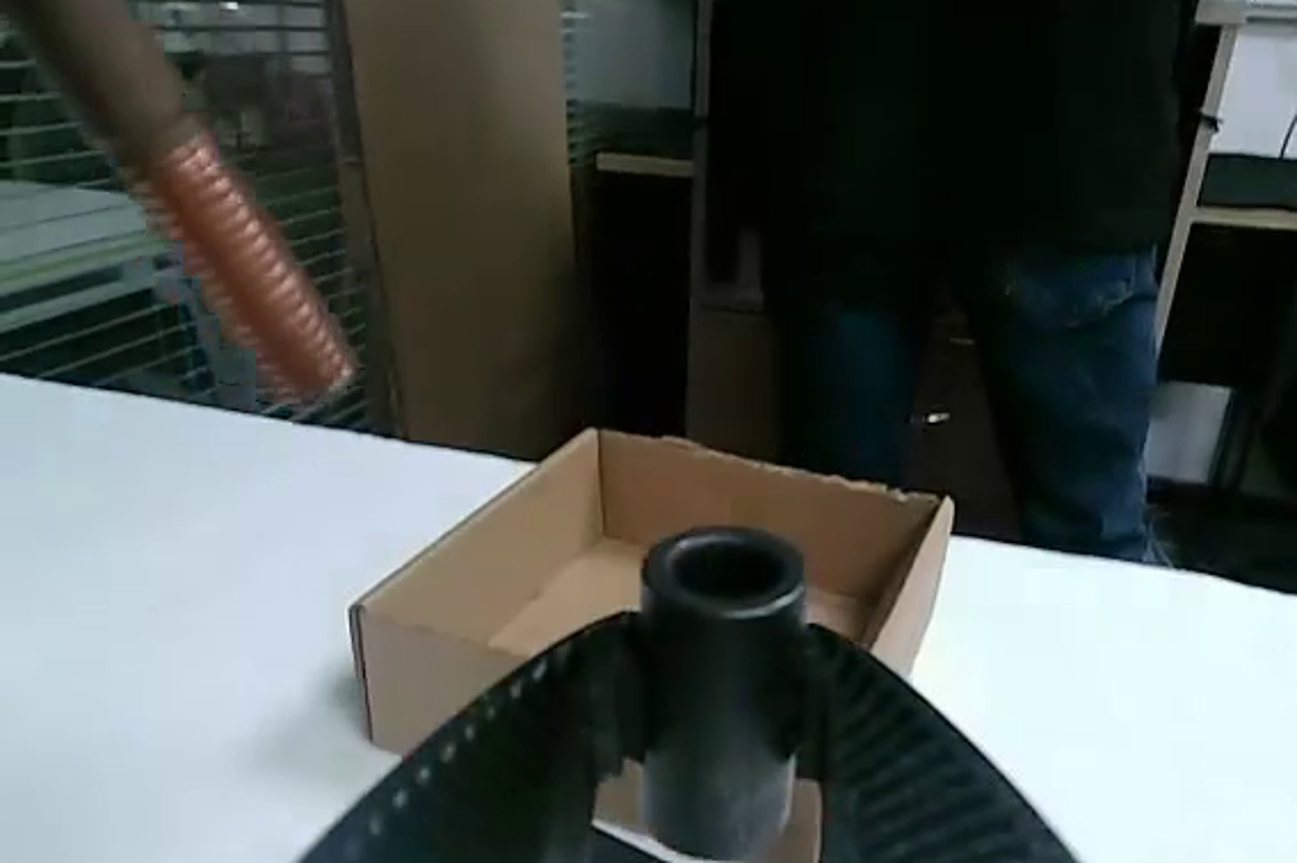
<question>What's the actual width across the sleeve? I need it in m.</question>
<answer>0.018 metres</answer>
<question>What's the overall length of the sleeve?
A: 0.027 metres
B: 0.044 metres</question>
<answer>B</answer>
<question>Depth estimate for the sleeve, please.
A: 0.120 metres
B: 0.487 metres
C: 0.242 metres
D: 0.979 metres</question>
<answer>A</answer>
